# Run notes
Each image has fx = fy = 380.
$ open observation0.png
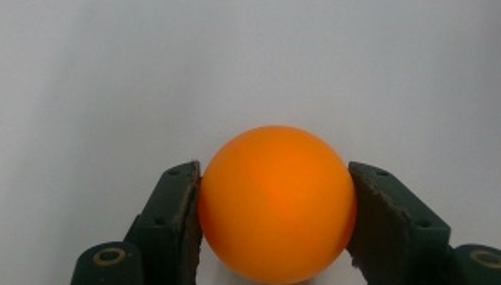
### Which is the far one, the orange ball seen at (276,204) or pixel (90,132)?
That would be pixel (90,132).

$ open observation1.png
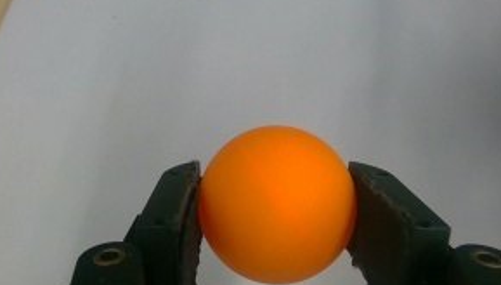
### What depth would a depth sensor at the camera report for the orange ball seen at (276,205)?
It's about 2.9 inches away.

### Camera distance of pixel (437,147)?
Looks like 8.8 inches.

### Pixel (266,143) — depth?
It's roughly 3.2 inches from the lens.

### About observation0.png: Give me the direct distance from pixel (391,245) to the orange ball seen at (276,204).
About 0.9 inches, straight-line.

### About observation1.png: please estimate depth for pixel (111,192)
The camera is 8.9 inches from pixel (111,192).

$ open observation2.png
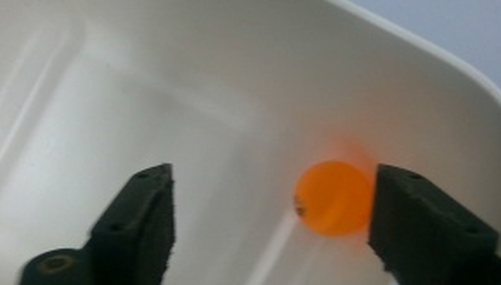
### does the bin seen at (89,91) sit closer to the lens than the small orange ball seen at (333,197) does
No

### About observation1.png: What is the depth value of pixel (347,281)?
The depth is 7.8 inches.

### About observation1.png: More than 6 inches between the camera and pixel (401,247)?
No

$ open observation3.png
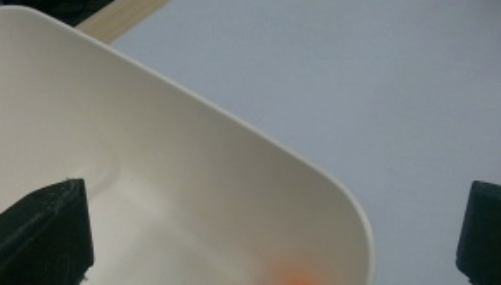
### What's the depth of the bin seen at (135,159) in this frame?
Roughly 11.3 inches from the viewpoint.

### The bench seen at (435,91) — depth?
Roughly 14.3 inches from the viewpoint.

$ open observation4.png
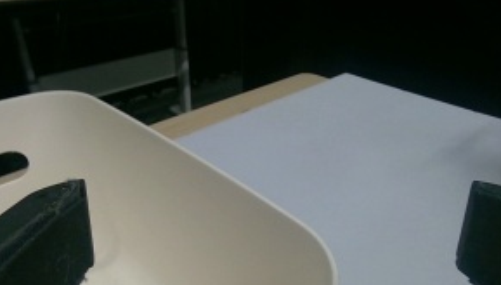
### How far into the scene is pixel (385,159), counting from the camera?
Pixel (385,159) sits about 19.8 inches away.

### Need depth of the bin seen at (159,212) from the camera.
Its depth is about 10.0 inches.

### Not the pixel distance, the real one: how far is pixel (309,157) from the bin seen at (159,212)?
They're about 11.2 inches apart.

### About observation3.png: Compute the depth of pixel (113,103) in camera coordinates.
Somewhere near 9.2 inches.

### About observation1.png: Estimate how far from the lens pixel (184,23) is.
It's roughly 10.5 inches from the lens.

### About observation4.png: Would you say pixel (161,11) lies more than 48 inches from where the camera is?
Yes

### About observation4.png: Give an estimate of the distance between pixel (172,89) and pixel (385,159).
~82.1 inches

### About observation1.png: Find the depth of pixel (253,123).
The depth is 9.3 inches.

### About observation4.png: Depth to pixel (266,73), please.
About 63.2 inches.

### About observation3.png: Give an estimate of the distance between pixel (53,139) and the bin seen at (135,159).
The distance is about 2.8 inches.

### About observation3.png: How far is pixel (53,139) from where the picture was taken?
Around 11.6 inches.

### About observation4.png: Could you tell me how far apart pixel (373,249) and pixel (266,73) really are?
Around 51.4 inches.

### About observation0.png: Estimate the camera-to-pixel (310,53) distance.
About 6.1 inches from the camera.

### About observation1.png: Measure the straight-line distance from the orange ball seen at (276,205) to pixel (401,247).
Best guess: 0.9 inches.

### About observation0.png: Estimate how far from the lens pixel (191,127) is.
Maybe 5.8 inches.

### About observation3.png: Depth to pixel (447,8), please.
Roughly 17.1 inches from the viewpoint.

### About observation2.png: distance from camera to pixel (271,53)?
Looks like 8.6 inches.

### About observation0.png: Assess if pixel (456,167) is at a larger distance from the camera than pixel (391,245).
Yes

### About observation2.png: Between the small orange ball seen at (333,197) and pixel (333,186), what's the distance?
Straight line: 0.2 inches.

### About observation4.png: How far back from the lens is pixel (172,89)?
Somewhere near 96.1 inches.

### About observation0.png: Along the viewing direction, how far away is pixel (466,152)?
Pixel (466,152) sits about 5.5 inches away.

